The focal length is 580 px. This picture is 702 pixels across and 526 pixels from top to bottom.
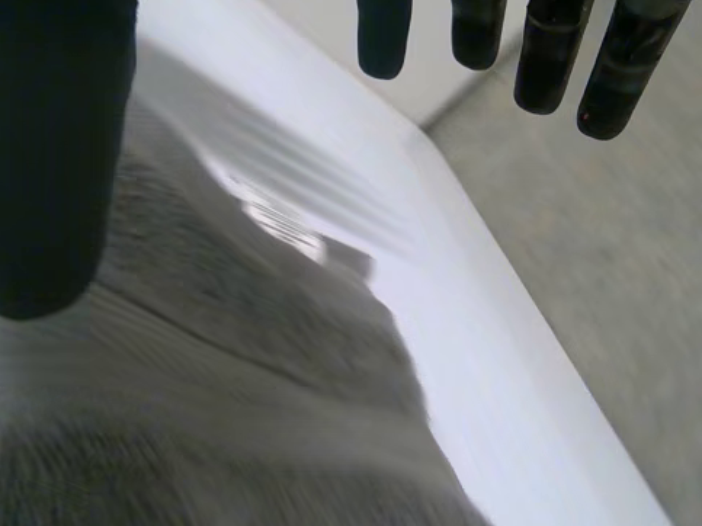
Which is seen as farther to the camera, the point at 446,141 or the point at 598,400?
the point at 446,141

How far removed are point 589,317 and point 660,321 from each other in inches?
2.99

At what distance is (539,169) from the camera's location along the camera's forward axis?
2.481 ft

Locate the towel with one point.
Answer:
(195, 490)

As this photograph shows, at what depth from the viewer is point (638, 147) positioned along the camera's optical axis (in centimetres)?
67.3

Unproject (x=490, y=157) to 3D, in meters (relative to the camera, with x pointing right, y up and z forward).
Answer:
(0.200, 0.151, 0.818)

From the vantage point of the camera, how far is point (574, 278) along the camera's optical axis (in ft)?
2.216

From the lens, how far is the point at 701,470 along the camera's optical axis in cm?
53.1

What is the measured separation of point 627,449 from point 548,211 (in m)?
0.301

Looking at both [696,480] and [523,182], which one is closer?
[696,480]

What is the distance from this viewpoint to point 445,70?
2.759ft

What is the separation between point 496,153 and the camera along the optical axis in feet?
2.667

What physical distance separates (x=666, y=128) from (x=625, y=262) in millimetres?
167

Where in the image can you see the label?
(291, 231)

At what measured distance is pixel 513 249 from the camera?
74.3 cm

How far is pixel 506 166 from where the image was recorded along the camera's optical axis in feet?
2.603

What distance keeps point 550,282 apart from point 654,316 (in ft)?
0.420

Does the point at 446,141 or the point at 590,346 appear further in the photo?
the point at 446,141

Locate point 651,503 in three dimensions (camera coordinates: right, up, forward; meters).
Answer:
(0.285, -0.228, 0.530)
